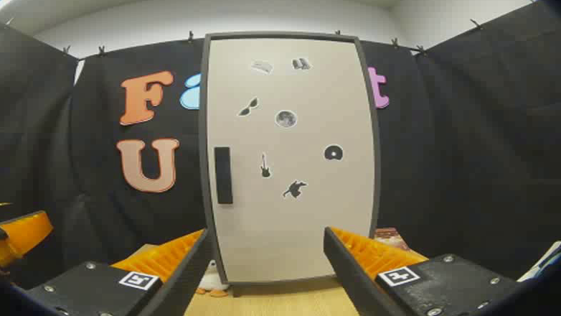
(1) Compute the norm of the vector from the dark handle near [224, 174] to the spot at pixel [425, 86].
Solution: approximately 137.6 centimeters
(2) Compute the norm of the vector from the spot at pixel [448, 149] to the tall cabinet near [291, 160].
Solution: approximately 114.6 centimeters
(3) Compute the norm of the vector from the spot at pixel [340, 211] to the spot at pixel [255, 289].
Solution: approximately 41.5 centimeters
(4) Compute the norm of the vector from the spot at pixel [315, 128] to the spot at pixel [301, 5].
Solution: approximately 175.9 centimeters
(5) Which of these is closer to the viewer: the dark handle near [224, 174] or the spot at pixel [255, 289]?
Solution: the dark handle near [224, 174]
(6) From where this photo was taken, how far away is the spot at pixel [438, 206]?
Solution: approximately 113.0 centimeters
